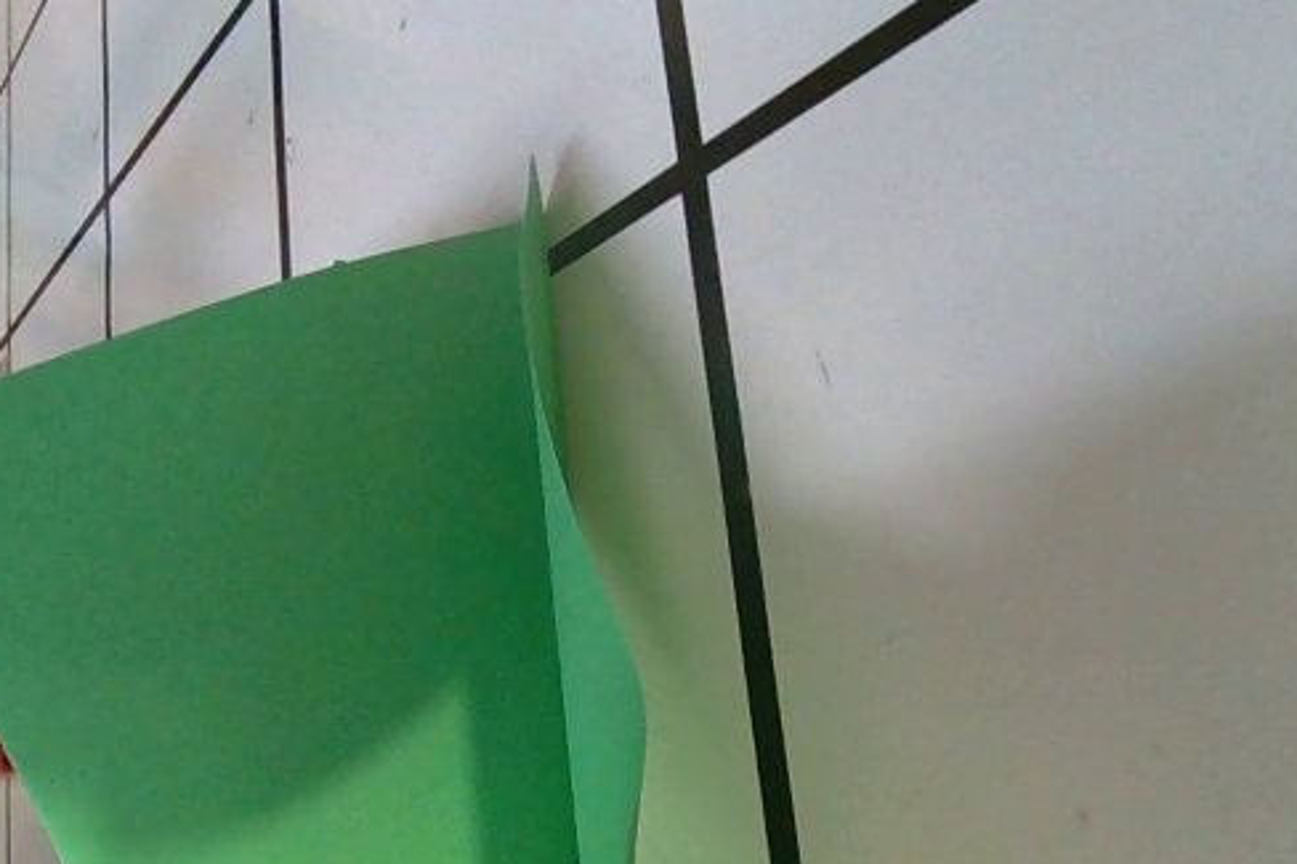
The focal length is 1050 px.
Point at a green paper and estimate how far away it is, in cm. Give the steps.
Position in the image: (251, 554)
Opposite edges: (22, 770), (593, 568)
Size in pixels = sqrt((593 - 22)**2 + (770 - 568)**2) = 606 px
True size ~ 6.1 cm
Distance = focal length * true size / size in pixels = 1050 * 6.1 / 606 = 10.6 cm
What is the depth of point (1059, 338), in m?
0.090
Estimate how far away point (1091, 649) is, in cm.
8.6
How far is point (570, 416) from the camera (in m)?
0.136
